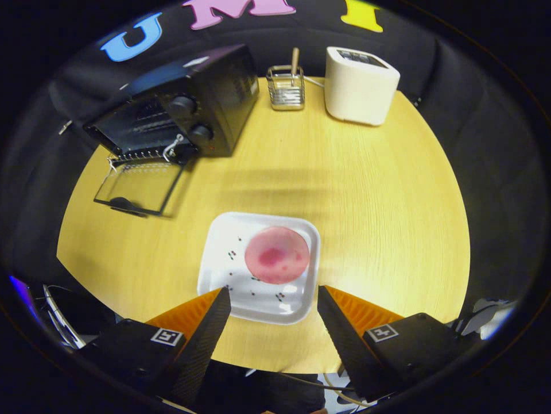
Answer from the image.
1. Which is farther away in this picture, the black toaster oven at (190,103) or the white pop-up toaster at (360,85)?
the white pop-up toaster
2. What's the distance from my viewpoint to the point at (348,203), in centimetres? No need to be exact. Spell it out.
twenty-six centimetres
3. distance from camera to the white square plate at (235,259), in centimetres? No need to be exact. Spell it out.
twenty-five centimetres
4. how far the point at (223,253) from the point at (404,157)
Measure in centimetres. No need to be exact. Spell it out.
thirty-seven centimetres
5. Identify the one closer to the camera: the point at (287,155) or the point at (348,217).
the point at (348,217)
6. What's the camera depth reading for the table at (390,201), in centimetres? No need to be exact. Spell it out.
twenty-six centimetres
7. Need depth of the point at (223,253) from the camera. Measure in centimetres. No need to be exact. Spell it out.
twenty-six centimetres
